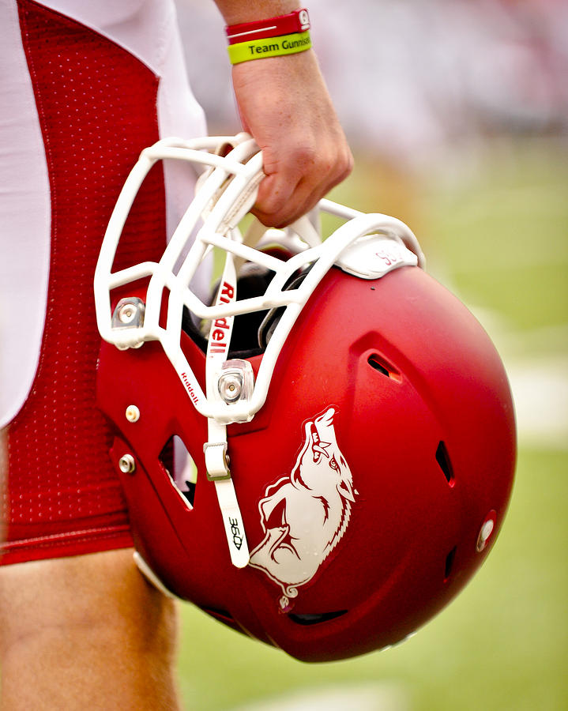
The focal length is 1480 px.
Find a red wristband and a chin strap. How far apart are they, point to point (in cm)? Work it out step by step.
Red wristband: at (269, 27), depth: about 98.2 cm
Chin strap: at (220, 428), depth: about 96.8 cm
Offset in the image plane: about 26.8 cm
Depth offset = 98.2 - 96.8 = 1.4 cm
Straight-line distance = sqrt(offset in the image plane^2 + depth offset^2) = sqrt(26.8^2 + 1.4^2) = 26.8 cm
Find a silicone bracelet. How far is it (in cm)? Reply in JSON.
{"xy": [269, 47], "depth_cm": 98.5}
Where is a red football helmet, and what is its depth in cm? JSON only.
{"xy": [300, 415], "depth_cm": 96.3}
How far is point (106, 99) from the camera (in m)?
1.014
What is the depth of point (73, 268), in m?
1.013
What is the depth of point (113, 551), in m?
1.033
